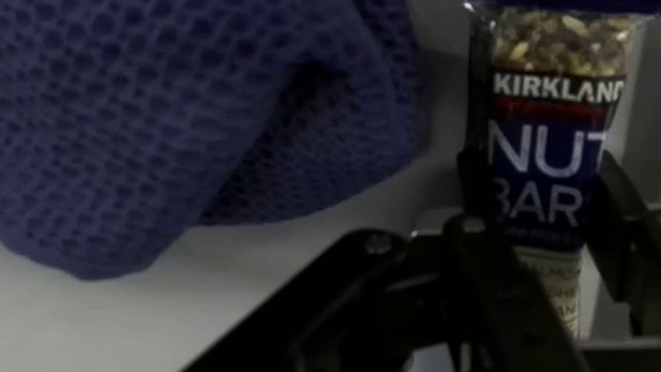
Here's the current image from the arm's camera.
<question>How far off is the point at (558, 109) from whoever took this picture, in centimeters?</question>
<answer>13.6</answer>
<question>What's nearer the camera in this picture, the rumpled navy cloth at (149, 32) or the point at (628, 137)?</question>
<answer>rumpled navy cloth at (149, 32)</answer>
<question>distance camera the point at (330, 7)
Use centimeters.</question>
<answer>12.3</answer>
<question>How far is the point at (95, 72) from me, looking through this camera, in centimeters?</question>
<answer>12.4</answer>
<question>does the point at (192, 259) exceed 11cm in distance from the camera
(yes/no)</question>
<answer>Yes.</answer>
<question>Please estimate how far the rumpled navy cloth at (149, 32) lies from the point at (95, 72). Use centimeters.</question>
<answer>1.3</answer>
